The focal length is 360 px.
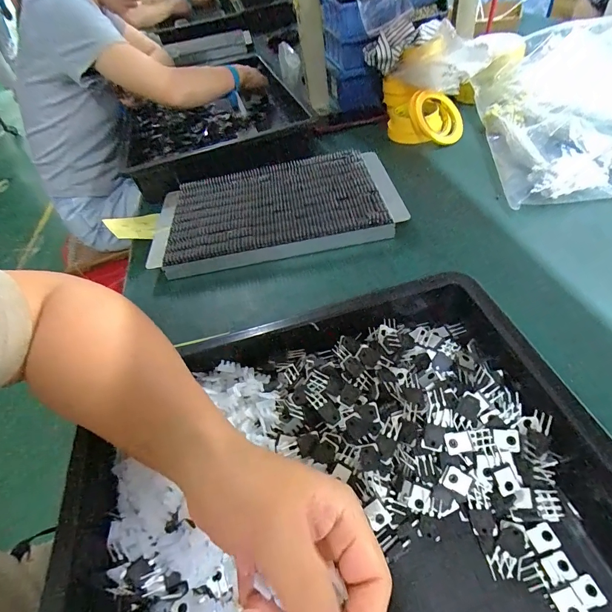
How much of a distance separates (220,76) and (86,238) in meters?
0.556

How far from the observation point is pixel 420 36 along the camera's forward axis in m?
0.744

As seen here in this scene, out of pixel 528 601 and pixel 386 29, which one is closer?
pixel 528 601

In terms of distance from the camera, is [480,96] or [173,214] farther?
[480,96]

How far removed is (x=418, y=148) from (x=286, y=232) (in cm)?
35.4

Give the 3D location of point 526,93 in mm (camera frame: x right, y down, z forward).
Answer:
(418, -404, 689)

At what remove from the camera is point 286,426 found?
0.987ft

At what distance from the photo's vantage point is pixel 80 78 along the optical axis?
0.790 m

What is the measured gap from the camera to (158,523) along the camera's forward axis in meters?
0.261

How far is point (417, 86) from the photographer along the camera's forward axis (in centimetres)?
67.5

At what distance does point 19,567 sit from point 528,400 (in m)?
0.529

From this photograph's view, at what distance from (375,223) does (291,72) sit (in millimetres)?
569

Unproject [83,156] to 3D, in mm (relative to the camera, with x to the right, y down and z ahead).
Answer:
(-554, -372, 904)

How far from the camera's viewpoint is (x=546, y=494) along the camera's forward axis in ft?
0.854

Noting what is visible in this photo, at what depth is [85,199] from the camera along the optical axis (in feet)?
3.051

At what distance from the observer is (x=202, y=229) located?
551mm

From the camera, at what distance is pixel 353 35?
0.764 metres

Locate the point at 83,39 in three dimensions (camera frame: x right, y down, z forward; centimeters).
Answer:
(-50.1, -60.0, 81.5)

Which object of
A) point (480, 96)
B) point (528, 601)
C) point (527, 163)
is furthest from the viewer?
point (480, 96)

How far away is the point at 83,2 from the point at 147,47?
0.990ft

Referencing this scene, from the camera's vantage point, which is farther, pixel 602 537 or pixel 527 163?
pixel 527 163

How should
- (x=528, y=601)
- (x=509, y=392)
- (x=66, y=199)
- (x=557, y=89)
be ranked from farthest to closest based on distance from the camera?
1. (x=66, y=199)
2. (x=557, y=89)
3. (x=509, y=392)
4. (x=528, y=601)

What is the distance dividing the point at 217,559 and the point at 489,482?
0.203m
